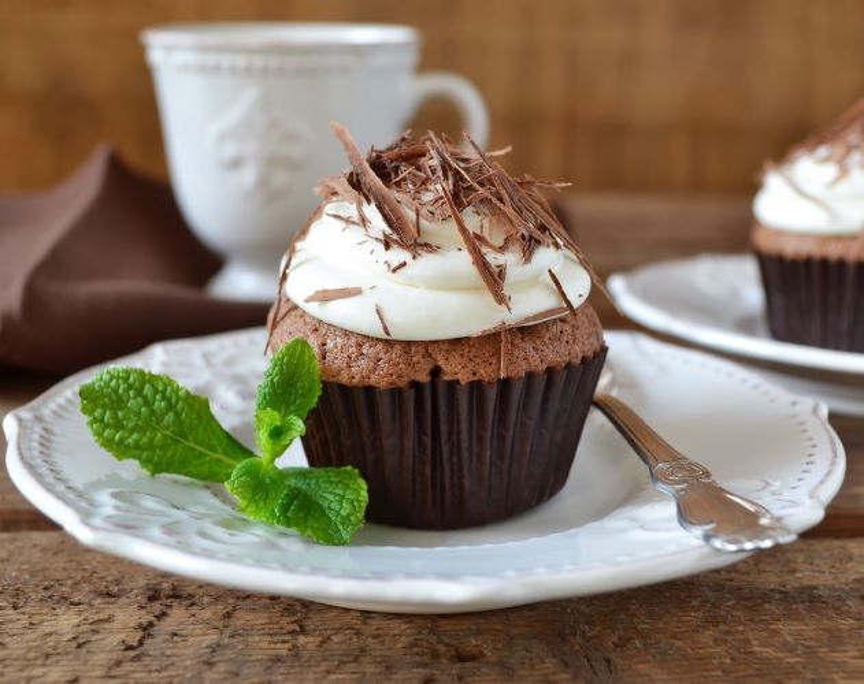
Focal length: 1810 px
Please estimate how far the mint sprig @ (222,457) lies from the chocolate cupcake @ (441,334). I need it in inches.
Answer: roughly 2.2 in
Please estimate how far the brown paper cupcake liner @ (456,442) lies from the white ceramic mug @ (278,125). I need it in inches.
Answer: roughly 7.9 in
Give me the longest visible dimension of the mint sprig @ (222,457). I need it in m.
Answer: roughly 0.065 m
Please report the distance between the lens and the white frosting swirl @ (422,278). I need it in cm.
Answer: roughly 38.0 cm
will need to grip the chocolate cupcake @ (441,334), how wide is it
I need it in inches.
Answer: roughly 2.7 in
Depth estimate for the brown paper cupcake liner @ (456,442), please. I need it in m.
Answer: roughly 0.398 m
